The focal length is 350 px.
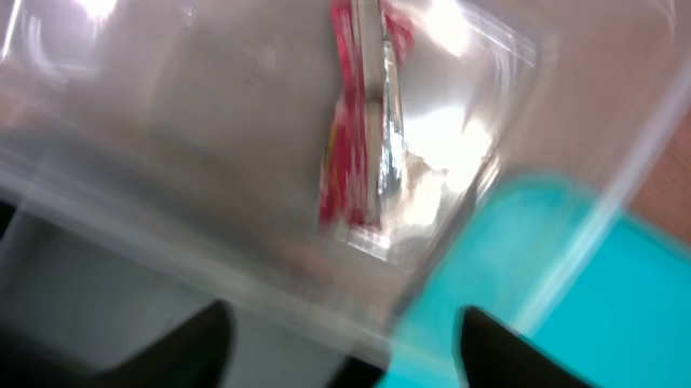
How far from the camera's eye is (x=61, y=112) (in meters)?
0.222

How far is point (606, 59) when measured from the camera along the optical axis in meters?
0.230

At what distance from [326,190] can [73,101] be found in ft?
0.560

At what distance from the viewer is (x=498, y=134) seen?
23.6cm

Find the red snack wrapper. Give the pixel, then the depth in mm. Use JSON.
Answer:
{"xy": [362, 140], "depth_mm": 230}

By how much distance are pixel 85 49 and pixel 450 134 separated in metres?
0.237

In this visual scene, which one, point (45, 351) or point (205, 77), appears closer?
point (205, 77)

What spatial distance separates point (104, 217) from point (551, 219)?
31.2 cm

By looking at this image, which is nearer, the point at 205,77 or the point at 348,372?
the point at 205,77

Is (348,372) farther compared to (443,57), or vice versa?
(348,372)

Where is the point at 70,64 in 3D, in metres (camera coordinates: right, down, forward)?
(-0.172, -0.082, 0.216)

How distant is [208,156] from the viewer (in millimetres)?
231

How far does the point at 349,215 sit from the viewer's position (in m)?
0.241

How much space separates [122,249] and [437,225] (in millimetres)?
220

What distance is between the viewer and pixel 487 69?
22.7 cm

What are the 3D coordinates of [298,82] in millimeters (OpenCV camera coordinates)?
(-31, -72, 224)

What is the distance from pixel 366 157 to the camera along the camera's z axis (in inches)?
9.13

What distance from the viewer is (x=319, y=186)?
23.8 cm
